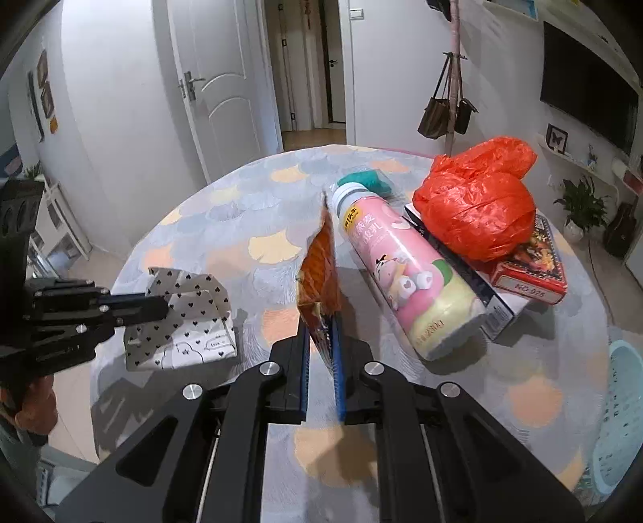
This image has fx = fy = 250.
Q1. From this vantage point, how far off is pixel [266, 200]?
A1. 0.302 m

Q2. If you stretched a string from pixel [263, 250] straight to pixel [266, 200], how long would it be?
A2. 0.093 m

Q3. Camera distance of pixel [384, 254]?
A3. 0.161 m

Q4. Pixel [525, 351] is how far from the camera?
A4. 0.135 m

Q5. How much distance separates the camera from pixel [271, 146]?
A5. 2.183 m

Q6. Estimate the true distance between pixel [271, 146] and pixel [384, 254].
A6. 2.375 m

